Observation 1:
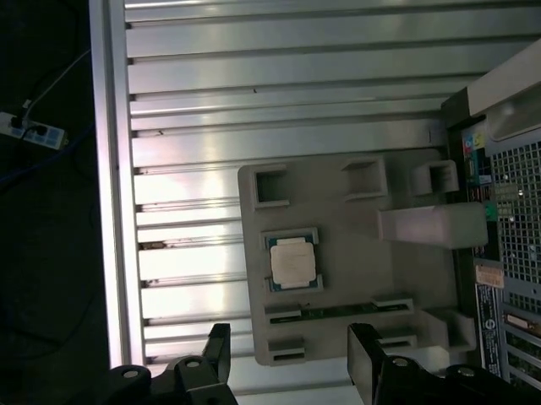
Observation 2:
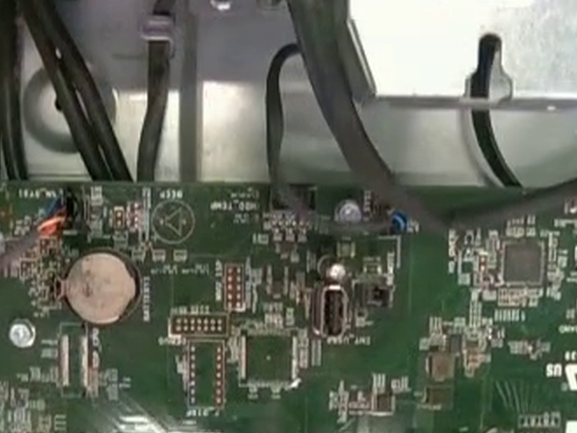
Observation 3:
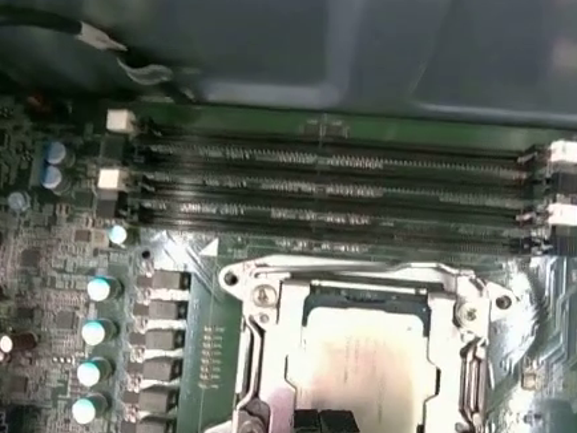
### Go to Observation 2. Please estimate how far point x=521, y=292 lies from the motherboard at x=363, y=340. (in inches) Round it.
2 inches

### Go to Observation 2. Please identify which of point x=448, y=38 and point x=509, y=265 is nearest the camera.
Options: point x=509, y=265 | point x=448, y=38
point x=448, y=38

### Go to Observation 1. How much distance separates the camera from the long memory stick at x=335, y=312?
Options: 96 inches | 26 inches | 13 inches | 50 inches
13 inches

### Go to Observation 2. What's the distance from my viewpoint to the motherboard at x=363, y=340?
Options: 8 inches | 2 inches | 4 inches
8 inches

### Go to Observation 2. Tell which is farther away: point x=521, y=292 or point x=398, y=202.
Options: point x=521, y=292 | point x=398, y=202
point x=521, y=292

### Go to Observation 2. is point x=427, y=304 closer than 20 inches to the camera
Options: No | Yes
Yes

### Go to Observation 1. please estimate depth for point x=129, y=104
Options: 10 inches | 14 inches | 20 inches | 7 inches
14 inches

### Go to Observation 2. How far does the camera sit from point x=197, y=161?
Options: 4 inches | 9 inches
9 inches

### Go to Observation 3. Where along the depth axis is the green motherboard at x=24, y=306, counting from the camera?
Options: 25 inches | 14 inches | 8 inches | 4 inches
8 inches

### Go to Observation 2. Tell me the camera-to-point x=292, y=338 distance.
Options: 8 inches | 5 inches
8 inches

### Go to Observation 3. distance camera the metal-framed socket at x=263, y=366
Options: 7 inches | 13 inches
7 inches

